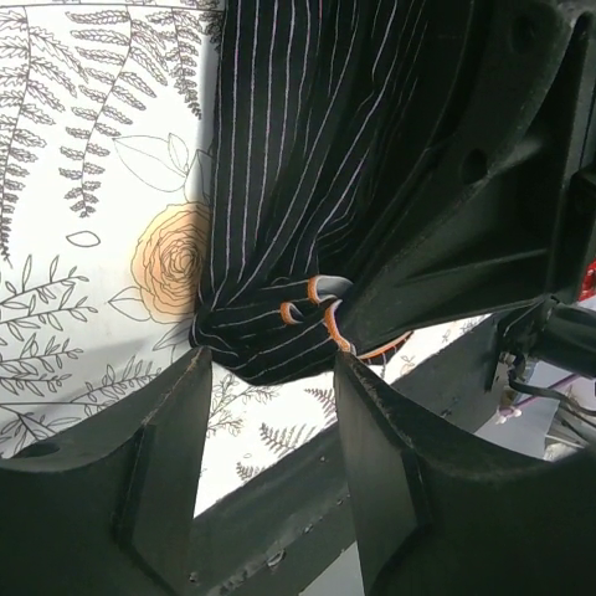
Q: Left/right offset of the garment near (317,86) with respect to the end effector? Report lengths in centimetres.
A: Best guess: 1.3 centimetres to the right.
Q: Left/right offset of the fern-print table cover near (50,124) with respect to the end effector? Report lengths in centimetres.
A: Best guess: 5.4 centimetres to the left.
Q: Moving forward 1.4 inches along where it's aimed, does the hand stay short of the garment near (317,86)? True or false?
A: true
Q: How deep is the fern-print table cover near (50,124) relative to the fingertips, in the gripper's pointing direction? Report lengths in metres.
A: Looks like 0.026 metres.
